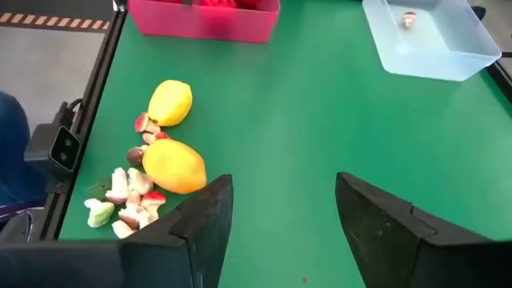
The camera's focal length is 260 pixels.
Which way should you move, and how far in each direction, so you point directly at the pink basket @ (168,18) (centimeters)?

Just 15.6 centimetres left and 9.8 centimetres up.

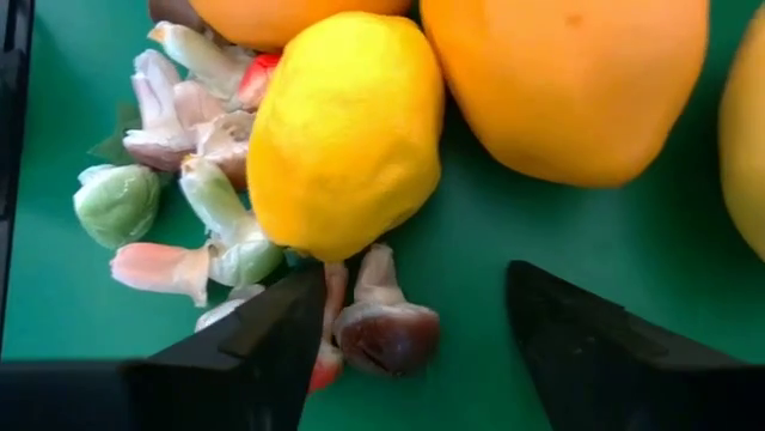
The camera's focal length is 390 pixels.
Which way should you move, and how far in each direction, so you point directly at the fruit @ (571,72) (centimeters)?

Just 2.8 centimetres right and 5.5 centimetres up.

